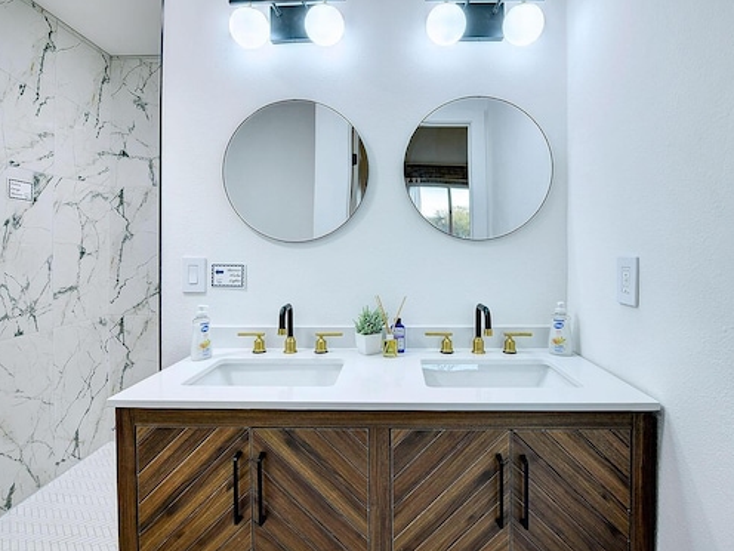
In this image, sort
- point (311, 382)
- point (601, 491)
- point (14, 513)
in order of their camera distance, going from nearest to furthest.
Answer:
point (601, 491) < point (311, 382) < point (14, 513)

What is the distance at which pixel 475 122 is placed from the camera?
1706mm

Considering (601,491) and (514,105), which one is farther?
(514,105)

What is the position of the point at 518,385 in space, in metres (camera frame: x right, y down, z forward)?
(0.53, 0.38, 1.50)

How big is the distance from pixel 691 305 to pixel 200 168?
1.68 meters

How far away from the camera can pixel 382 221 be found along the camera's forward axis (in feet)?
5.74

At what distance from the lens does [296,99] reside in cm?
177

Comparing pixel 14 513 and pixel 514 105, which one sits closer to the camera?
pixel 514 105

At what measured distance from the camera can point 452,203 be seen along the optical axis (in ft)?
5.61

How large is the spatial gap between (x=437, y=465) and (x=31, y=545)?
1.88 metres

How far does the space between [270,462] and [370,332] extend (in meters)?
0.62

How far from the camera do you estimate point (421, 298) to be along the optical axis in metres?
1.74

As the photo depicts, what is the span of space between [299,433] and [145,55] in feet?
9.20

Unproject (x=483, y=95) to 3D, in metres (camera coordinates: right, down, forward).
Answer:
(0.46, -0.70, 1.72)

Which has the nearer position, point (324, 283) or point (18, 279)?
point (324, 283)

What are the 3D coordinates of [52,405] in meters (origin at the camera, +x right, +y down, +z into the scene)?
(-1.69, 0.70, 2.49)

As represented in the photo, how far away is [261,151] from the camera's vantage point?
177 centimetres

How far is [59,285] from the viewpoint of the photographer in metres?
2.54

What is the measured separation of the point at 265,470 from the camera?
1157mm

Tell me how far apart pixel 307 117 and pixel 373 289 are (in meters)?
0.71

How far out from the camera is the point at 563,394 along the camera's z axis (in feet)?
3.71

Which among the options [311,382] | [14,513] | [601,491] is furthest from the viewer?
[14,513]

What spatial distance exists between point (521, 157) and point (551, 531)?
1.27 meters
